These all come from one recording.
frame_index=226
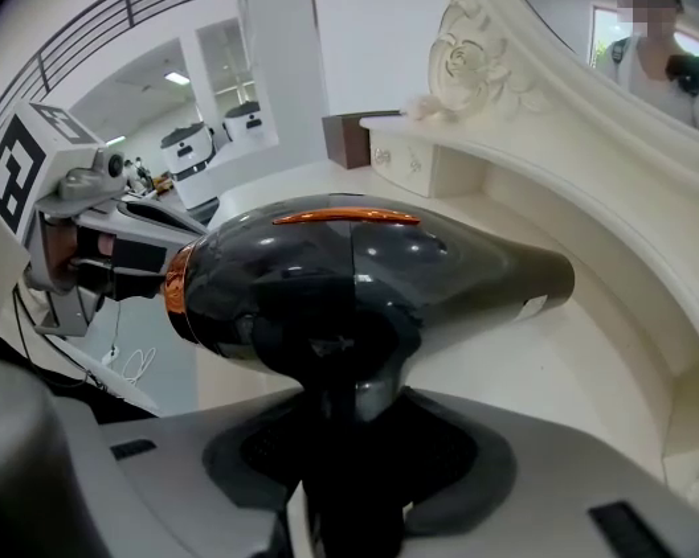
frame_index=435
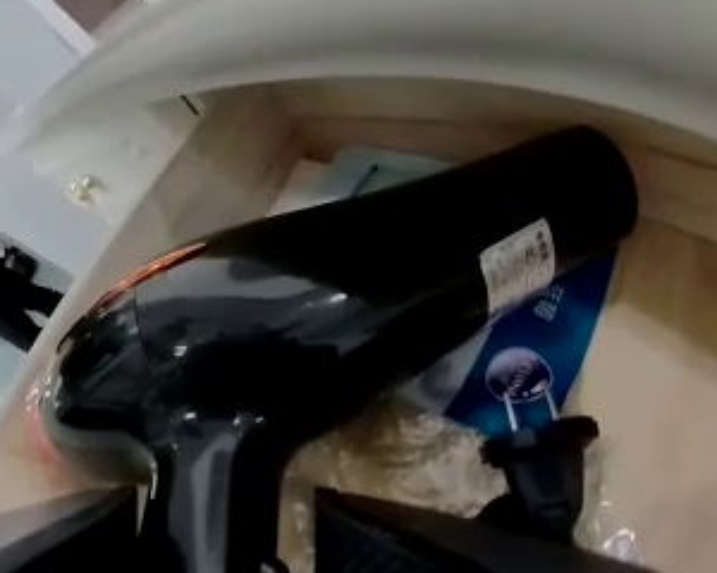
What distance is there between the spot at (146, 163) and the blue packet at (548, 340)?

Best guess: 25.7 centimetres.

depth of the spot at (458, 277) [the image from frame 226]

The spot at (458, 277) sits about 7.8 centimetres away.

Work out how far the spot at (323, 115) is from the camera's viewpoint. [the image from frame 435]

Somewhere near 19.6 centimetres.

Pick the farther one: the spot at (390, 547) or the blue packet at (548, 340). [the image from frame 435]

I think the blue packet at (548, 340).

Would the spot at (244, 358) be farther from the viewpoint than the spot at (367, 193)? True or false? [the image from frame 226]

false

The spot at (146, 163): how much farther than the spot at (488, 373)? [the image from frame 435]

Just about 8.2 centimetres.

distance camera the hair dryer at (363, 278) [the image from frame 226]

7.3 centimetres.

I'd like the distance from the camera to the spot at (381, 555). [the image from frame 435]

Close to 7.9 centimetres.

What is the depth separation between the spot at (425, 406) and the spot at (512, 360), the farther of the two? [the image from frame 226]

It's 2.9 centimetres farther away.

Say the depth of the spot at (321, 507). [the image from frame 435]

I'd estimate 9.8 centimetres.

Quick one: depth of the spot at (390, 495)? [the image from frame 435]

Roughly 12.9 centimetres from the viewpoint.

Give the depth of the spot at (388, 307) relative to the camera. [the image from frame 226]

The spot at (388, 307) sits about 7.4 centimetres away.

